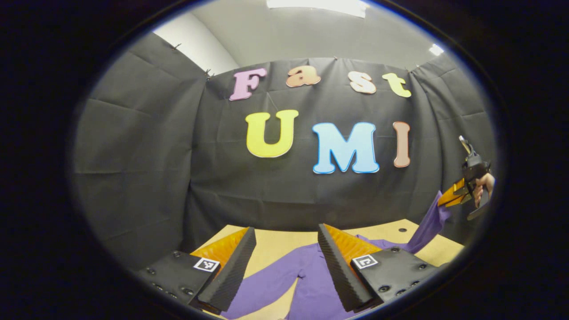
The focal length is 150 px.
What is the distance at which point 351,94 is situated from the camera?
2.681ft

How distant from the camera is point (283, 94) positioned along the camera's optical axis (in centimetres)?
95.3

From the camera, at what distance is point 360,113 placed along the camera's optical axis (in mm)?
785

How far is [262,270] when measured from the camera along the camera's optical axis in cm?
38.8

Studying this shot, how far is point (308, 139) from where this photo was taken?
856mm

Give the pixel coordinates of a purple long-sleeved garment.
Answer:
(311, 275)

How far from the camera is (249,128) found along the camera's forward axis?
0.970 metres

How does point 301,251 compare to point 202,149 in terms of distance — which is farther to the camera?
point 202,149

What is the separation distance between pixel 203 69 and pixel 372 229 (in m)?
2.389

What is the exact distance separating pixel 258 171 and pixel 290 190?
252mm

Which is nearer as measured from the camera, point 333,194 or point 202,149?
point 333,194

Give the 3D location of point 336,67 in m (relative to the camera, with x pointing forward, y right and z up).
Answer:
(0.880, 0.447, 0.917)

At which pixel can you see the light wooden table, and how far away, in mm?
(275,244), 595 mm

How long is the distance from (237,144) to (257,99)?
427 mm

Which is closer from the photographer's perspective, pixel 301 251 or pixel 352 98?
pixel 301 251

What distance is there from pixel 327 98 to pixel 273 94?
40.8cm

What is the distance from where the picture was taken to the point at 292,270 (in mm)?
389

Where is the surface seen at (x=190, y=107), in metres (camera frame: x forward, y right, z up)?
(1.013, -0.869, 0.579)

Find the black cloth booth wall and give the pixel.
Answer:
[146,169]

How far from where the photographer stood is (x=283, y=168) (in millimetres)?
865
